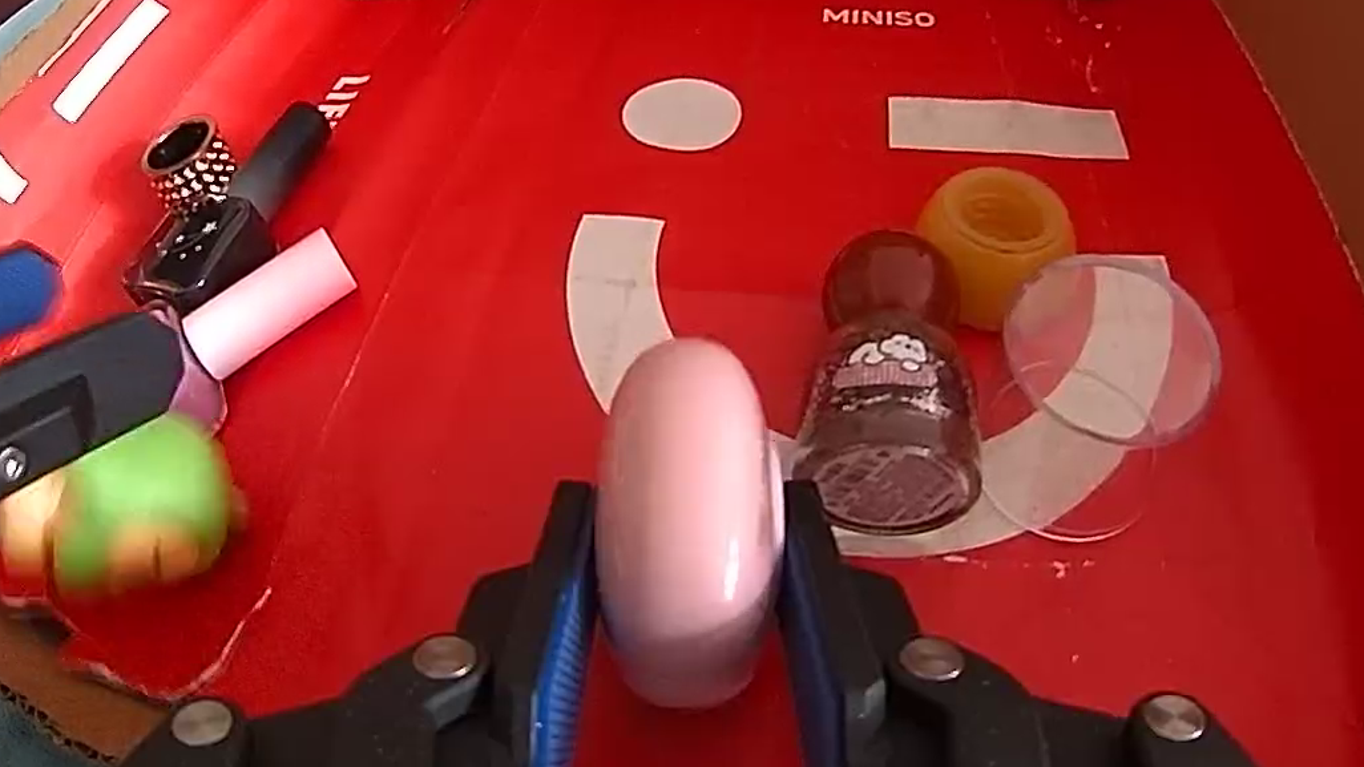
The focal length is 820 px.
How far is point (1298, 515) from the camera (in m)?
0.11
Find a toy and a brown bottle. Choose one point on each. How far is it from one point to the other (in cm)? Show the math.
Toy: at (150, 507), depth ≈ 11.9 cm
Brown bottle: at (890, 441), depth ≈ 11.7 cm
Offset in the image plane ≈ 12.6 cm
Depth offset = 11.9 − 11.7 = 0.2 cm
Straight-line distance = √(offset in the image plane² + depth offset²) = √(12.6² + 0.2²) = 12.6 cm
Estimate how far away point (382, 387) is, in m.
0.17
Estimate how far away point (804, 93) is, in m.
0.22
